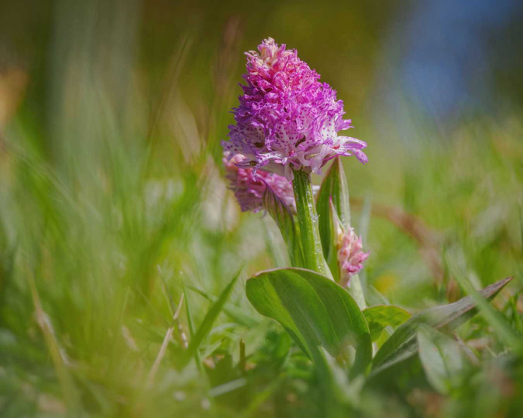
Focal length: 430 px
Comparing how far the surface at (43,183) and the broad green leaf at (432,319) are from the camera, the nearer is the broad green leaf at (432,319).
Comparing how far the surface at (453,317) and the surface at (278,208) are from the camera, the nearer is the surface at (453,317).
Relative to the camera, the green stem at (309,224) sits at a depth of 14.5 cm.
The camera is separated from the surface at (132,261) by 17.8 cm.
